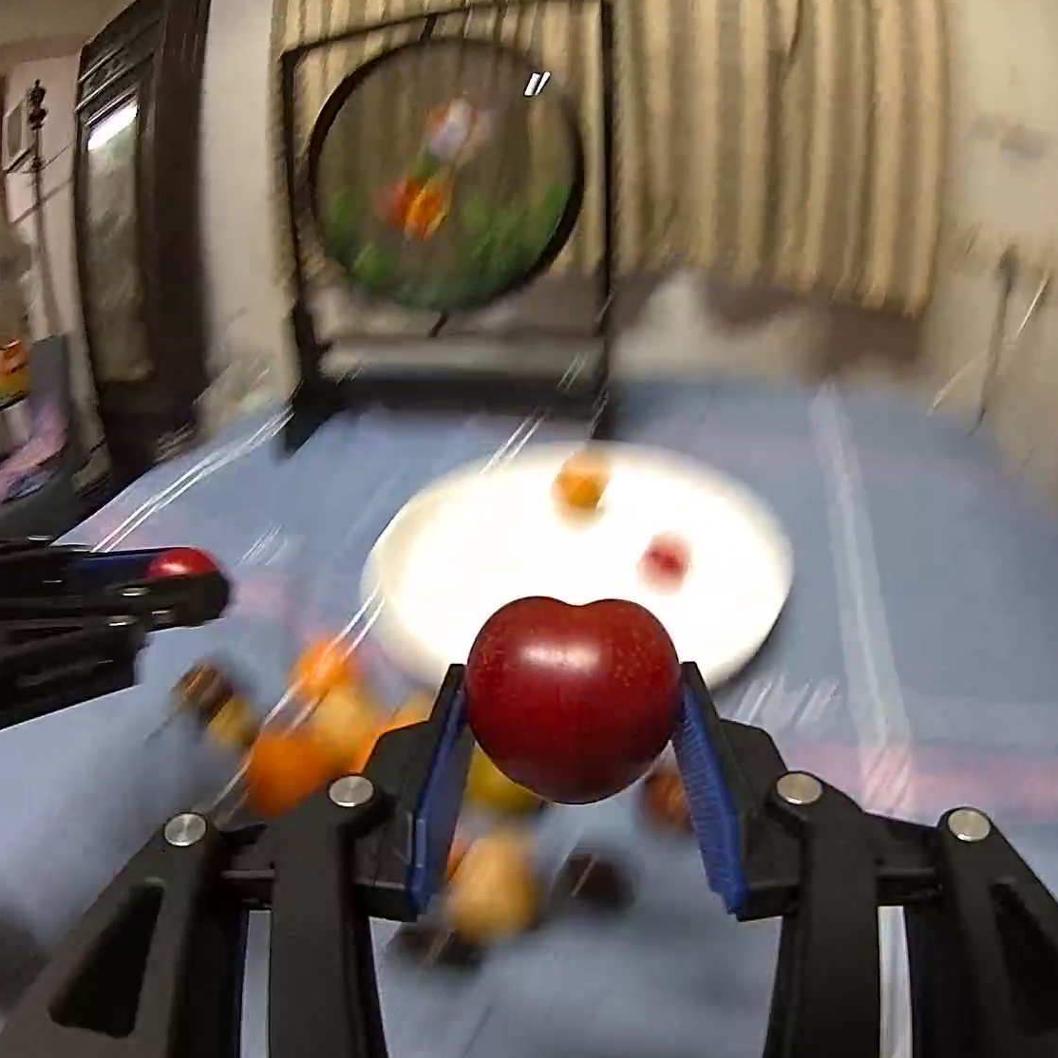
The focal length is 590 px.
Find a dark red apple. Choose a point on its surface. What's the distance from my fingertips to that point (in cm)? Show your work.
Where the fingertips would meet: at (581, 692), depth ≈ 12.9 cm
Dark red apple: at (574, 698), depth ≈ 9.5 cm
Ahead = object depth − fingertip depth = 9.5 − 12.9 = -3.4 cm
Right of the fingertips ≈ -0.2 cm
Down from the fingertips ≈ -0.8 cm
Distance = √(ahead² + right² + down²) = √((-3.4)² + (-0.2)² + (-0.8)²) = 3.5 cm
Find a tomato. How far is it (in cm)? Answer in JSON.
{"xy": [183, 562], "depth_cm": 19.1}
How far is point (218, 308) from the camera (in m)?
1.40
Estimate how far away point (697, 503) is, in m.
0.42
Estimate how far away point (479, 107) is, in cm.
42.7
